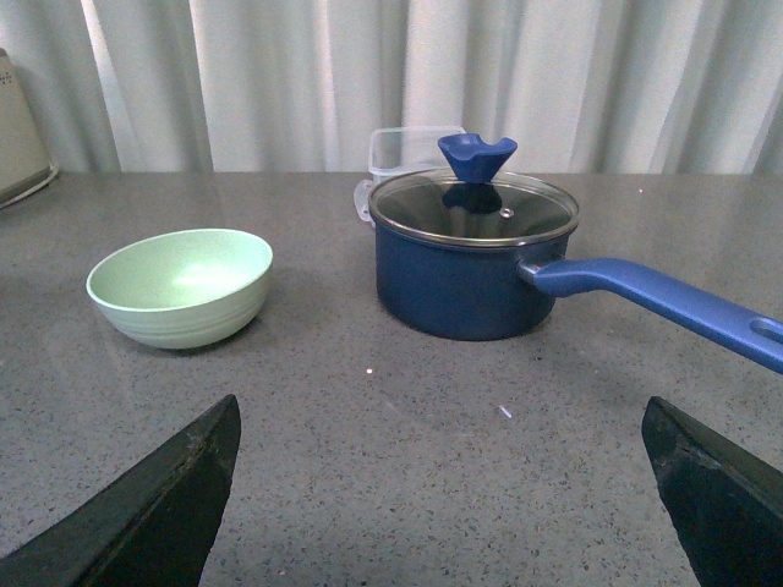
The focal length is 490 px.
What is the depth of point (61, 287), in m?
0.463
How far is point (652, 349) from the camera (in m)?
0.378
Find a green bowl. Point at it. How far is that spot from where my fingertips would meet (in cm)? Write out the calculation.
Where the fingertips would meet: pixel (430, 408), depth ~ 10.0 cm
Green bowl: pixel (175, 290), depth ~ 42.9 cm
Ahead = object depth - fingertip depth = 42.9 - 10.0 = 32.9 cm
Right of the fingertips ~ -19.9 cm
Down from the fingertips ~ -3.0 cm
Straight-line distance = sqrt(ahead**2 + right**2 + down**2) = sqrt(32.9**2 + (-19.9)**2 + (-3.0)**2) = 38.6 cm
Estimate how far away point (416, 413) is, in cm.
31.8
